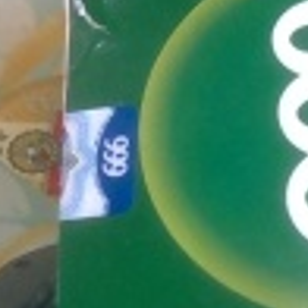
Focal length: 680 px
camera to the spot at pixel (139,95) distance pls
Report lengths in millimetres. 79 millimetres
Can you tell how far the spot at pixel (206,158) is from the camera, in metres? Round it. 0.07 metres
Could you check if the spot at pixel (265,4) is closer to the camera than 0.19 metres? Yes
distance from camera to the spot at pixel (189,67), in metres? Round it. 0.08 metres
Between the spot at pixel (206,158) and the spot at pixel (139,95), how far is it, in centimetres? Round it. 1 centimetre
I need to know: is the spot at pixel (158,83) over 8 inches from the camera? No
